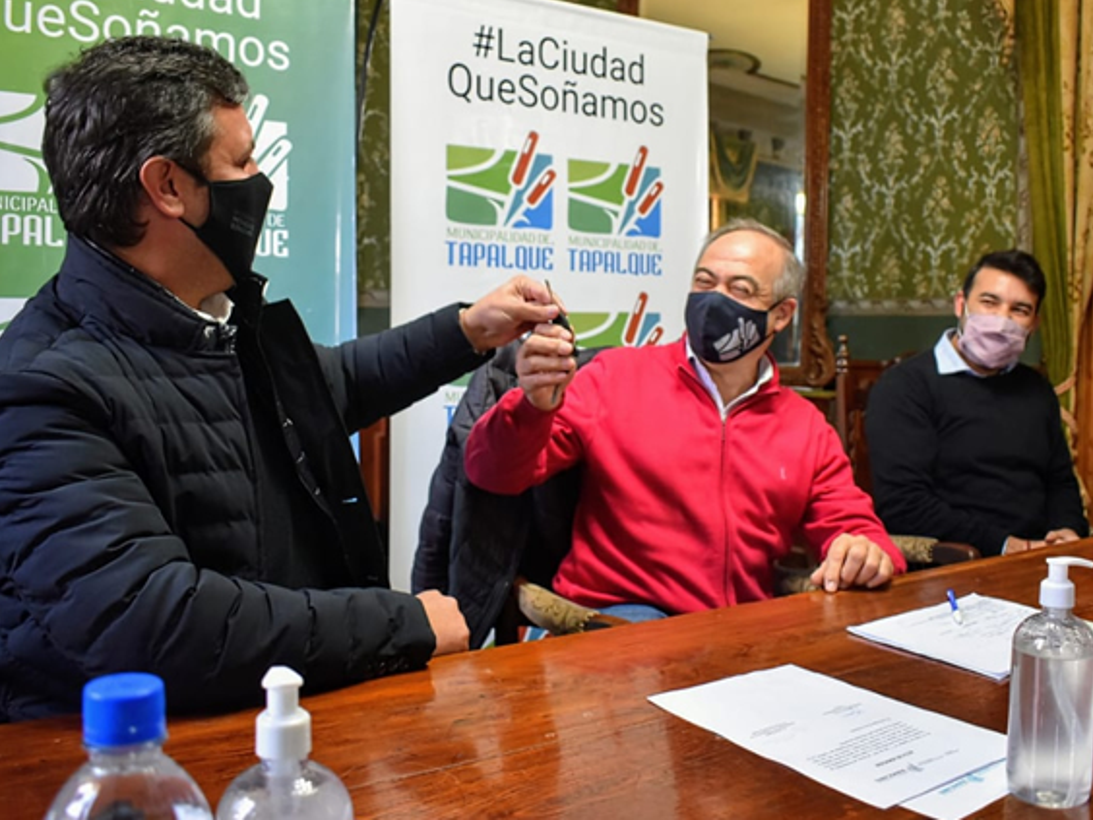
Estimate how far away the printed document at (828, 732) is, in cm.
110.0
